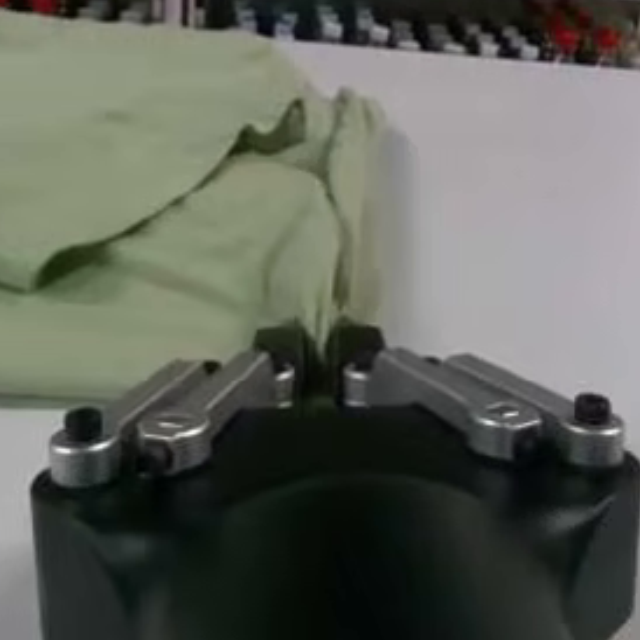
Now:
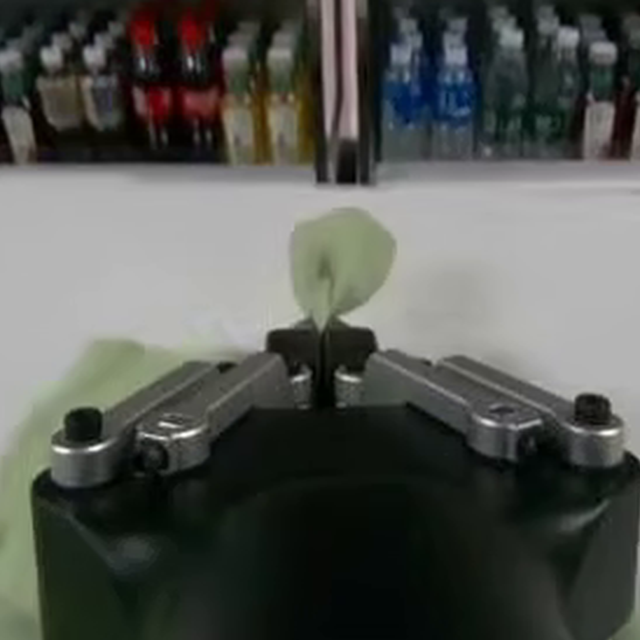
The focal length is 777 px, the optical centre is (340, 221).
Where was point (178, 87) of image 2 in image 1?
hidden
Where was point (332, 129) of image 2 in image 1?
hidden
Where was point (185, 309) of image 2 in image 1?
[21, 64]
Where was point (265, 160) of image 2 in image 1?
hidden
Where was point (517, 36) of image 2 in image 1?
[338, 28]
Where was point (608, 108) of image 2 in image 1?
hidden
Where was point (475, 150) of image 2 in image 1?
hidden
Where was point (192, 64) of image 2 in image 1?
hidden
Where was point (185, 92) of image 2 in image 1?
hidden
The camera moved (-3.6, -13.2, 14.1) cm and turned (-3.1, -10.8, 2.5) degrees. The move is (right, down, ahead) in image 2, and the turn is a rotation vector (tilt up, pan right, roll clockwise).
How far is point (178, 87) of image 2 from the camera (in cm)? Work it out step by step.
In image 1: hidden, so can't triangulate
Estimated depth ≈ 119.6 cm
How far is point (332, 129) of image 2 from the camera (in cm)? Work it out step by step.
In image 1: hidden, so can't triangulate
Estimated depth ≈ 112.2 cm
